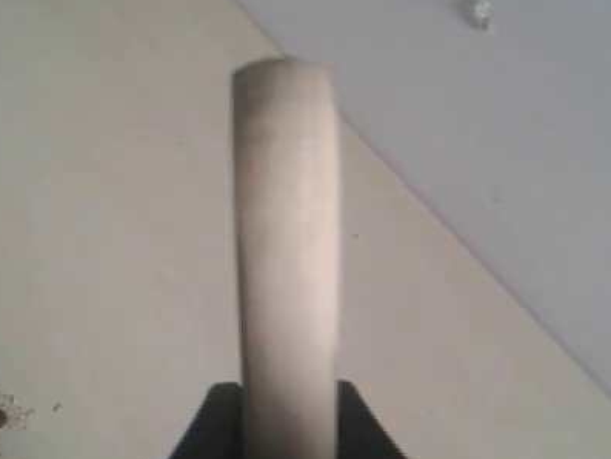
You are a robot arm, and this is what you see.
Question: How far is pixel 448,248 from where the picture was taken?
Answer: Seen from the camera, pixel 448,248 lies at a depth of 52.1 cm.

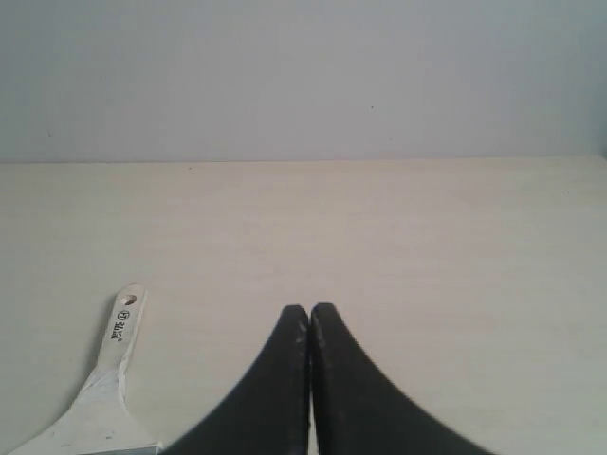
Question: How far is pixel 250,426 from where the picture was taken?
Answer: Seen from the camera, pixel 250,426 lies at a depth of 6.8 cm.

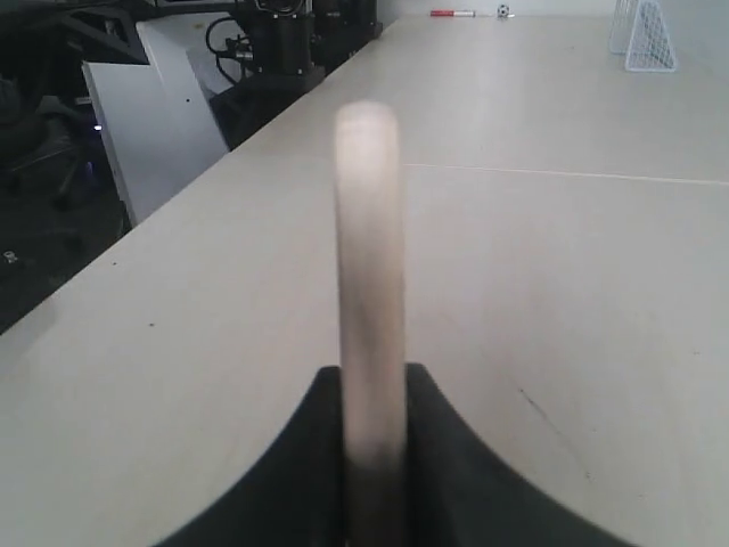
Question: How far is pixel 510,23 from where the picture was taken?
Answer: Seen from the camera, pixel 510,23 lies at a depth of 155.0 cm.

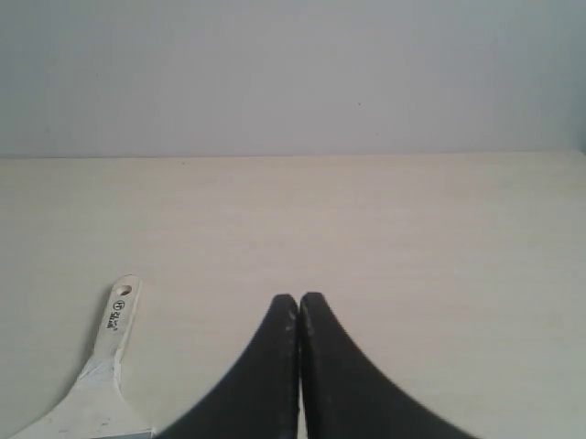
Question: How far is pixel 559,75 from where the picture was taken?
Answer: Seen from the camera, pixel 559,75 lies at a depth of 63.3 cm.

